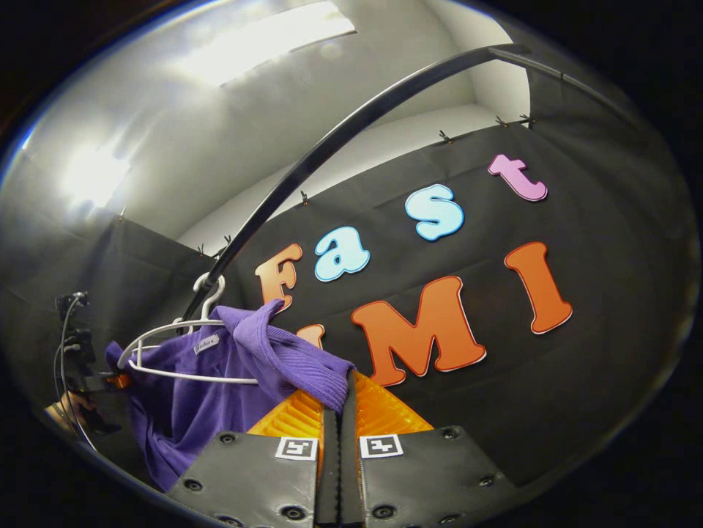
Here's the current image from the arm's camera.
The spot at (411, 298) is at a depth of 29.1 inches.
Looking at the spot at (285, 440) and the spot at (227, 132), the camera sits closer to the spot at (285, 440).
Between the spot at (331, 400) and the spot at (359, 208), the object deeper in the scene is the spot at (359, 208).
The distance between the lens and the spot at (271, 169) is 84.1 inches.
